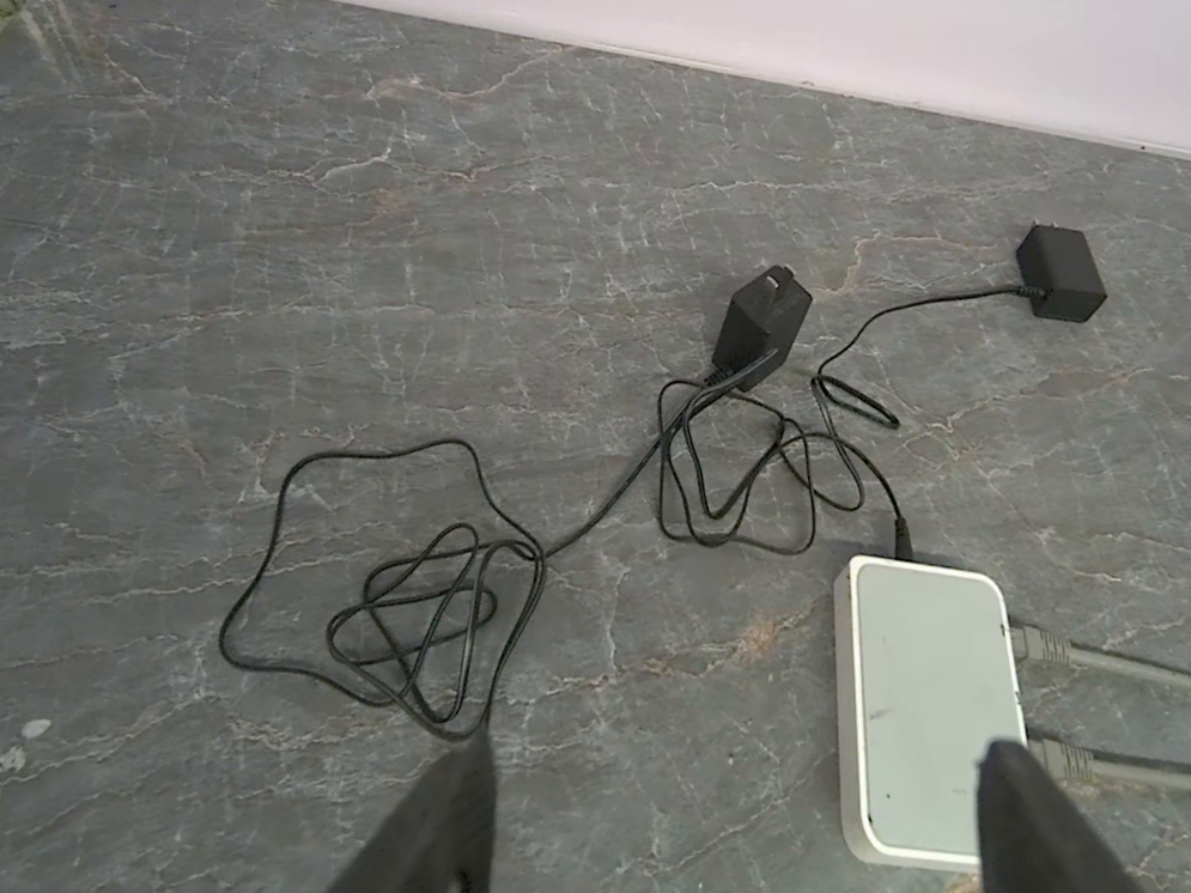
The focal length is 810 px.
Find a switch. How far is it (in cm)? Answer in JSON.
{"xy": [922, 688], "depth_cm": 32.2}
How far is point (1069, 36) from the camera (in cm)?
57.6
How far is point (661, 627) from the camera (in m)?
0.336
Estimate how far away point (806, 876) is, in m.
0.296
